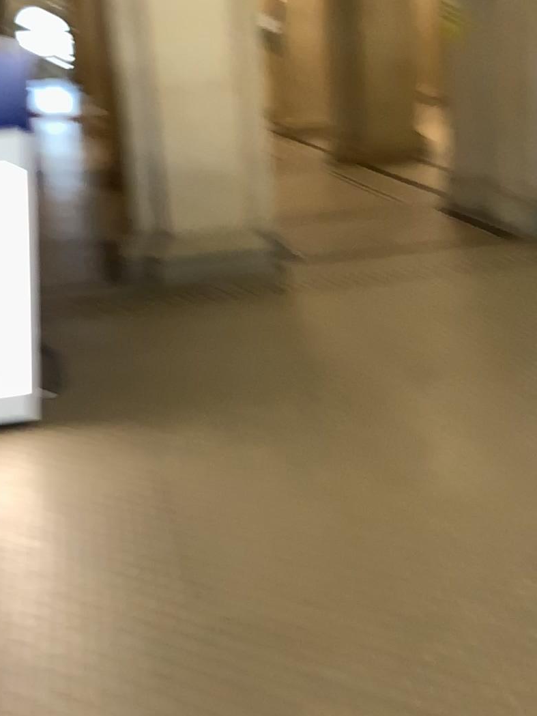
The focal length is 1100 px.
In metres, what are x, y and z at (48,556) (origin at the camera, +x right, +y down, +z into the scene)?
(-0.64, 0.58, 3.21)

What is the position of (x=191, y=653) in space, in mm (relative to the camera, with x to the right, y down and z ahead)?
(-185, 705, 2655)

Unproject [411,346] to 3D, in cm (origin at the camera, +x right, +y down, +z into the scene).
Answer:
(65, -5, 497)

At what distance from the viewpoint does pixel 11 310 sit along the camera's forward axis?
13.9 ft

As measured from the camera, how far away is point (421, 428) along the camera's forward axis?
13.0ft

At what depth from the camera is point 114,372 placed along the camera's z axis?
4.89 meters

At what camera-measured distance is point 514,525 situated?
3170 mm

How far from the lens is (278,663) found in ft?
8.47

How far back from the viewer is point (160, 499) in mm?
3533

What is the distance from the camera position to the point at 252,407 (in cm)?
432

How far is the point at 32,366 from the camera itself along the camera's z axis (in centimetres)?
435

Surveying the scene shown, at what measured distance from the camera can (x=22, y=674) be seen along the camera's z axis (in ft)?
8.59
